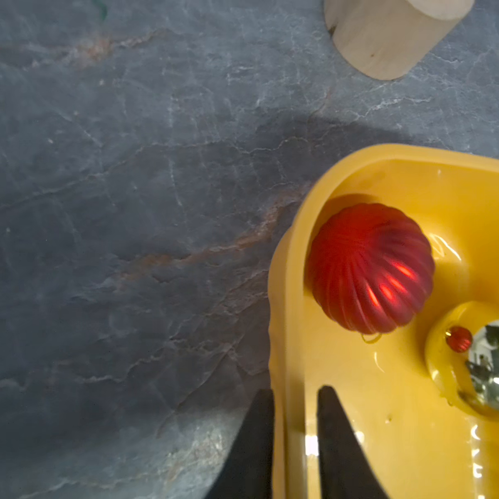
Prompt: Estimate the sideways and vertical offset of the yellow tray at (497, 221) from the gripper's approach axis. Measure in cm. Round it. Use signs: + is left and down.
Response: (-11, -3)

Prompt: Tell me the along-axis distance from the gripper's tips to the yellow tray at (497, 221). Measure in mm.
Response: 77

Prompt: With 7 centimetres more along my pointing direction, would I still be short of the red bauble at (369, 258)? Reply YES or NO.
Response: NO

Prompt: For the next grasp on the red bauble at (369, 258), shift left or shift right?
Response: right

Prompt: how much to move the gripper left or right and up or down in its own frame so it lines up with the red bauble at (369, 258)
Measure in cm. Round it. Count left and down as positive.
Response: (-3, -3)

